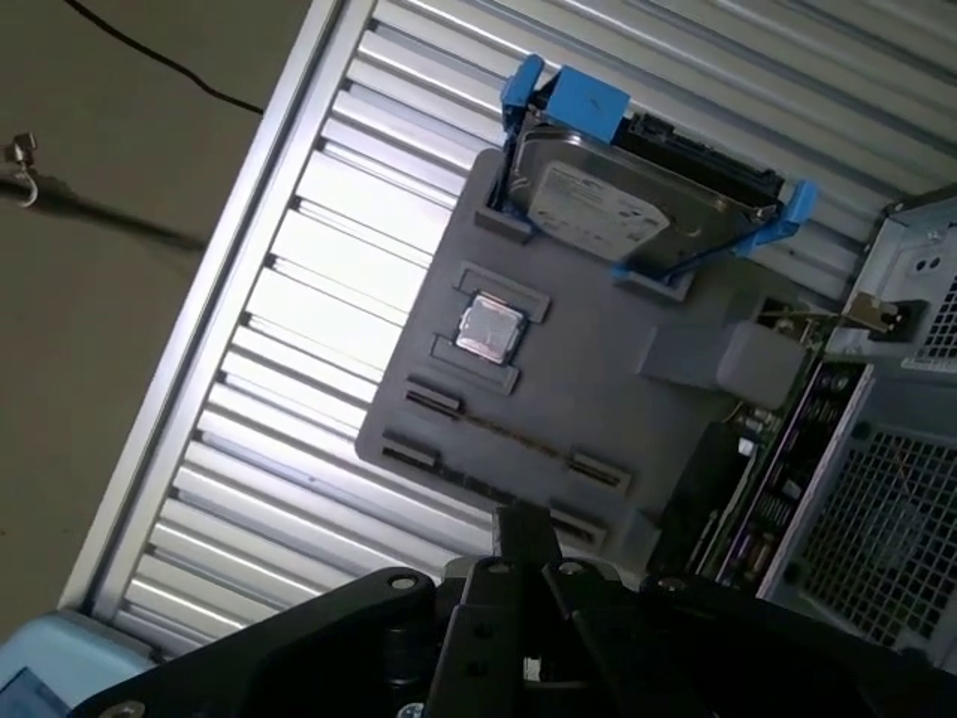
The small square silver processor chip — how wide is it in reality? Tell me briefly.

Looks like 0.036 m.

